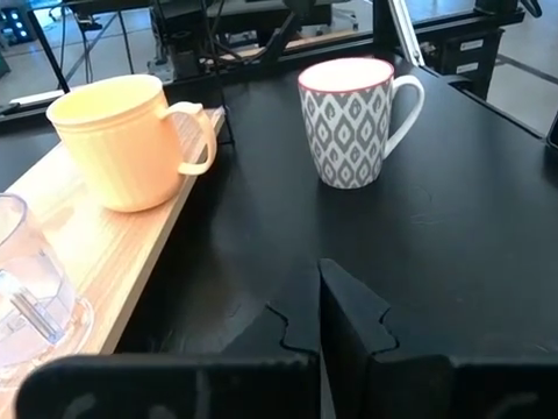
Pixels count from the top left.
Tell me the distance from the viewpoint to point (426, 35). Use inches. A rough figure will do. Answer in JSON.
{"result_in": 28}
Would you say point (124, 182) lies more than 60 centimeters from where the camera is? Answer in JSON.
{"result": false}
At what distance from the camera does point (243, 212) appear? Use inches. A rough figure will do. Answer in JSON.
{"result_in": 15}
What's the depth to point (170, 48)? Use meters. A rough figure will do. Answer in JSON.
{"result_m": 0.63}
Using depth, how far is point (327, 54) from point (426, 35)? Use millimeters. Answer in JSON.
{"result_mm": 193}
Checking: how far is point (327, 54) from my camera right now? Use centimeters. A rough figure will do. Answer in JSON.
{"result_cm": 70}
